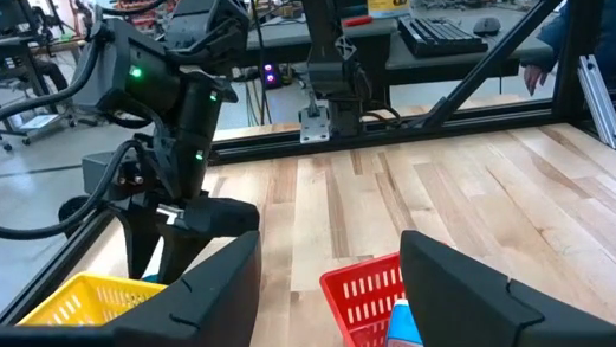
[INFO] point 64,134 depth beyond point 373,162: 3263 mm
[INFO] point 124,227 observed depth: 372 mm
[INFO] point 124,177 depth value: 307 mm
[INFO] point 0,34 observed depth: 3444 mm
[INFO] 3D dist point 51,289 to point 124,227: 135 mm
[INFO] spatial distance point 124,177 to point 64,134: 4279 mm
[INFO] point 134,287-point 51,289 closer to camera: Point 134,287
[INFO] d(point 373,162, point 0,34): 4284 mm
